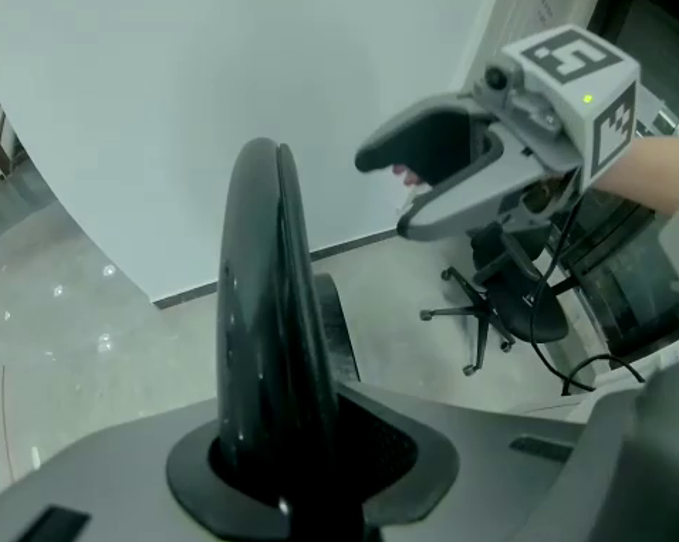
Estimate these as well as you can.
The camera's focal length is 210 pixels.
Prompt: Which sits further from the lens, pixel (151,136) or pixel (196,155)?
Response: Pixel (196,155).

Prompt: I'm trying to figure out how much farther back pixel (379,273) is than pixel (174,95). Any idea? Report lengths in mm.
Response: About 1017 millimeters.

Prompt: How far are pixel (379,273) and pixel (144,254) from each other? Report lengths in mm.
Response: About 1233 millimeters.

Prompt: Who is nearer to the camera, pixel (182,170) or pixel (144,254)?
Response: Pixel (182,170).

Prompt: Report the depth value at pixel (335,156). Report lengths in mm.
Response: About 757 millimeters.

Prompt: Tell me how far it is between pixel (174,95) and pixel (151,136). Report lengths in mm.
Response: About 122 millimeters.

